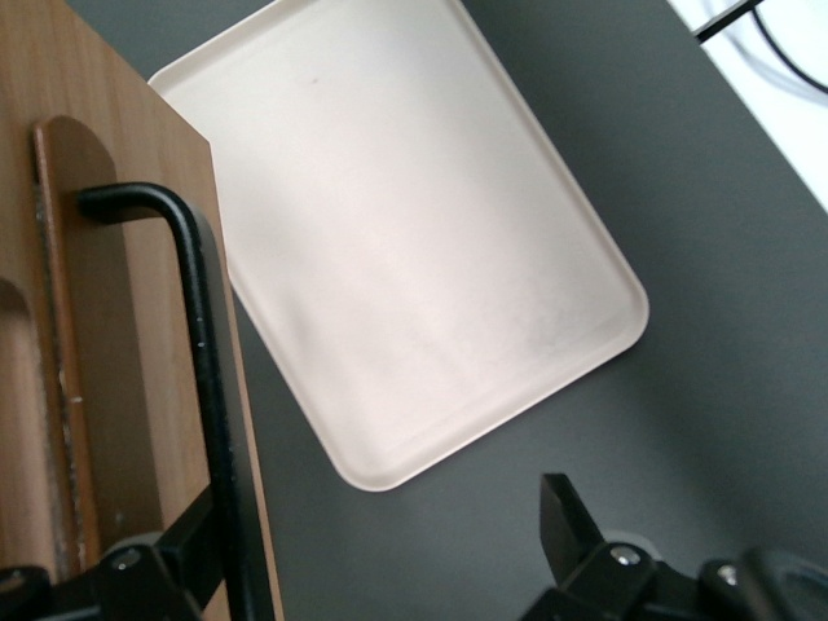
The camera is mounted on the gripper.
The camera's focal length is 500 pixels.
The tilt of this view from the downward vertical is 4°.
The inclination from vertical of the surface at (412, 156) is 90°.
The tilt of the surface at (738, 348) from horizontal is 0°.
